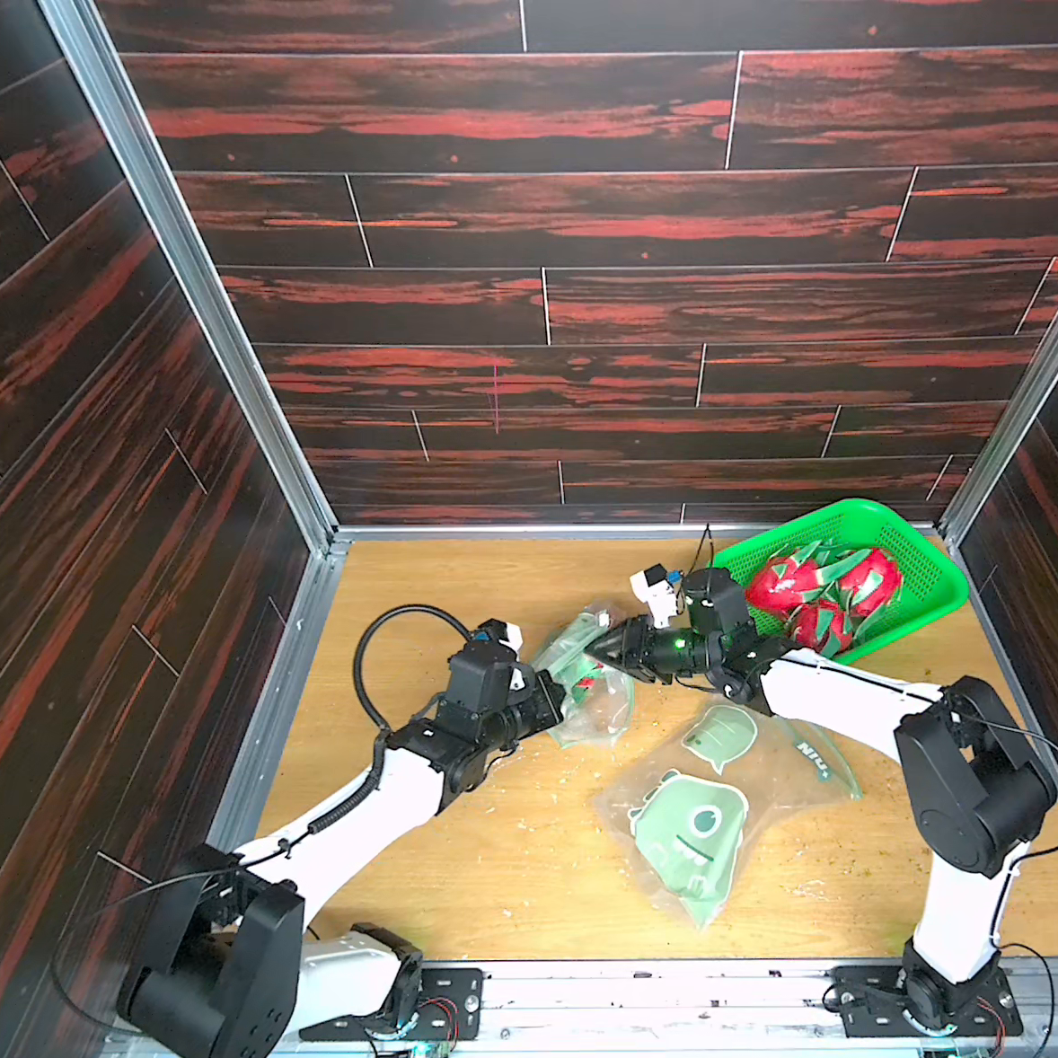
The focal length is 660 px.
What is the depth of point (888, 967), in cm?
76.8
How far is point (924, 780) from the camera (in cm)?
50.7
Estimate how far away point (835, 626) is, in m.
0.971
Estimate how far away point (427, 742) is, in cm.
62.8
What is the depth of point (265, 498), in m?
1.089
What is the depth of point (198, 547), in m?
0.904
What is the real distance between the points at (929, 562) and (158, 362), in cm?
114.2
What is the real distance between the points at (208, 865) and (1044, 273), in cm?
115.2
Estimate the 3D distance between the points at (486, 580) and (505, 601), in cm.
6.0
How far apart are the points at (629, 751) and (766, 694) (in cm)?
32.9
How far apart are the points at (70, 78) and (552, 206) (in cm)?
51.8
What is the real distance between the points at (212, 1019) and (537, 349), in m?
0.839
